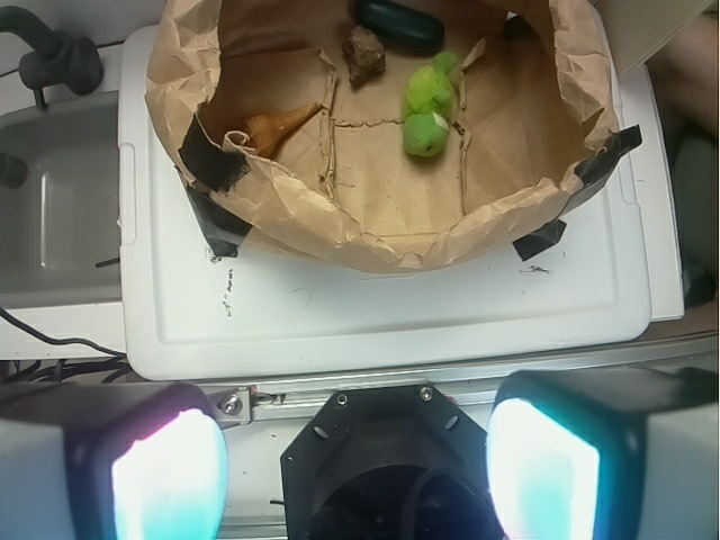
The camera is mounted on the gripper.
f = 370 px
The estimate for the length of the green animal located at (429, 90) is 69 mm.
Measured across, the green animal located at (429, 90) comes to 35 mm.
